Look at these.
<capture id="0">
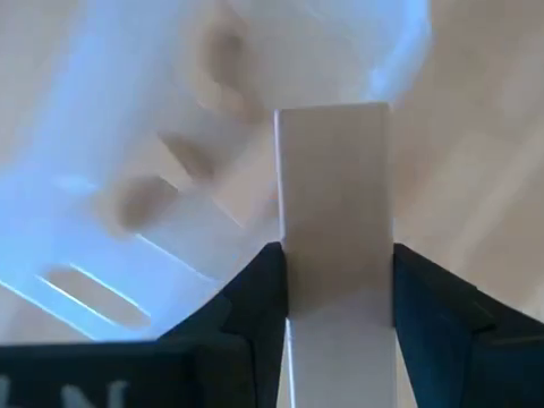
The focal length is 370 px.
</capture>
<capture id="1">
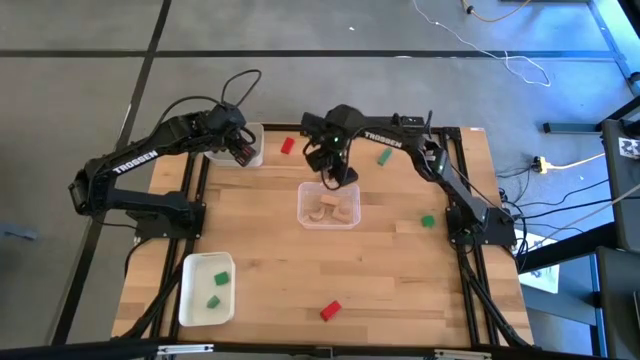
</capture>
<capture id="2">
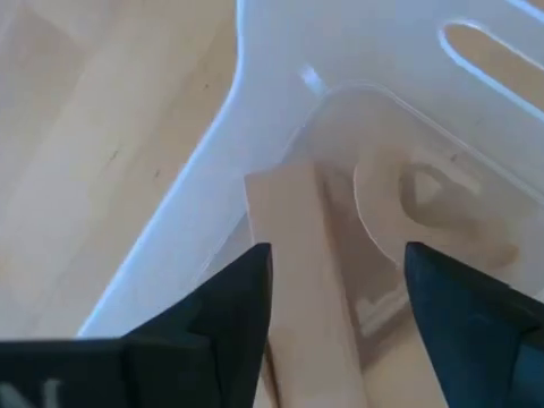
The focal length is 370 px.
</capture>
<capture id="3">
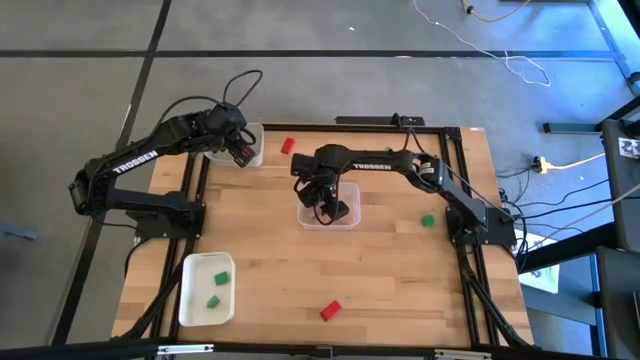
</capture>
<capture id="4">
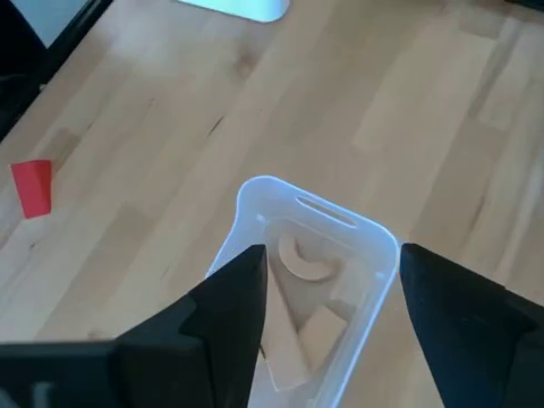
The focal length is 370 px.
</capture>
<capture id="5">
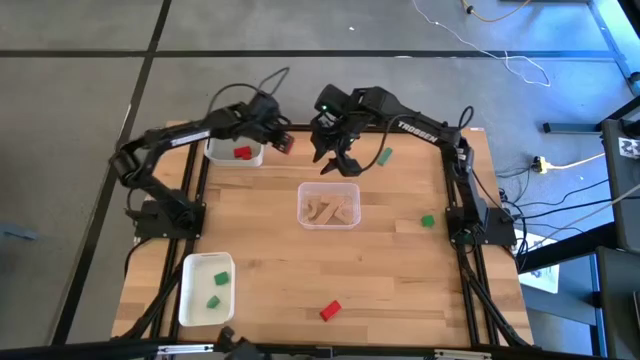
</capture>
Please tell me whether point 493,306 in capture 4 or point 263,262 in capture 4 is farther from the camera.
My answer is point 263,262 in capture 4.
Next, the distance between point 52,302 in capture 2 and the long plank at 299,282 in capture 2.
The distance is about 13.9 centimetres.
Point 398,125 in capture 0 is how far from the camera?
Estimated at 20.8 centimetres.
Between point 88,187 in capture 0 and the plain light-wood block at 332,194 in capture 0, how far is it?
It's about 20.5 centimetres.
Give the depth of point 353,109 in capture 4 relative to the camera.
Point 353,109 in capture 4 sits about 39.8 centimetres away.
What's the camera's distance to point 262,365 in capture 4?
Roughly 33.4 centimetres.
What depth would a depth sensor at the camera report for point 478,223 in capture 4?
Roughly 33.7 centimetres.
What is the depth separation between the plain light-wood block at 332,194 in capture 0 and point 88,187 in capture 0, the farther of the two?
Looks like 15.2 centimetres.
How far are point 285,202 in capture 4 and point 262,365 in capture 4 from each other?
roughly 14.8 centimetres
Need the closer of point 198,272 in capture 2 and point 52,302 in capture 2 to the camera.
Point 198,272 in capture 2 is in front.
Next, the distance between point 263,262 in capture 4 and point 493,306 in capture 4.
About 5.2 centimetres, straight-line.
